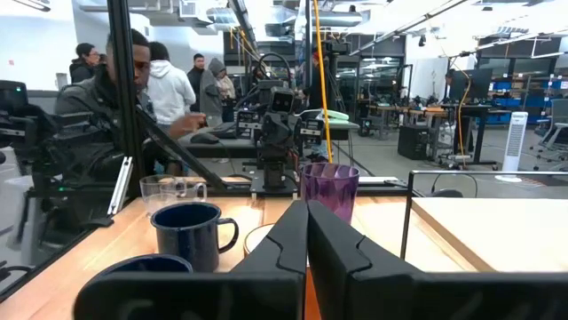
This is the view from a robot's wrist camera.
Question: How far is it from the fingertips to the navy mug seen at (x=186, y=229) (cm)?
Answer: 32.5 cm

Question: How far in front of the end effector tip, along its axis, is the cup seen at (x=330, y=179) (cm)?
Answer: 25.6 cm

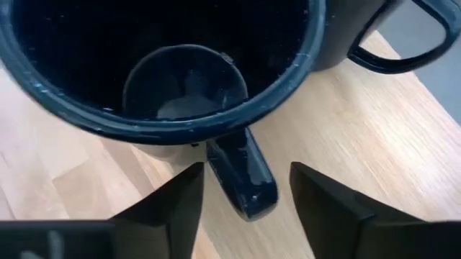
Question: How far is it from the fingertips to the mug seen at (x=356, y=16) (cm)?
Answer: 10.0 cm

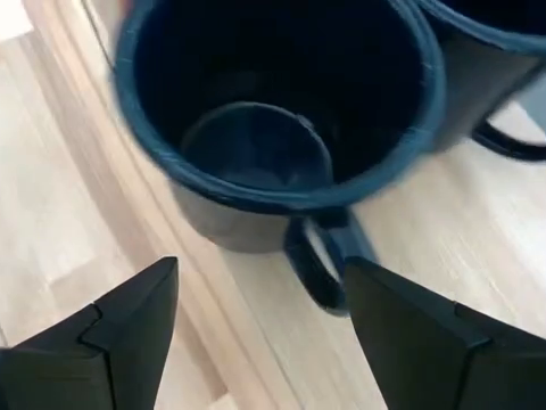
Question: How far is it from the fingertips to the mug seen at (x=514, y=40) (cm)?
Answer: 11.6 cm

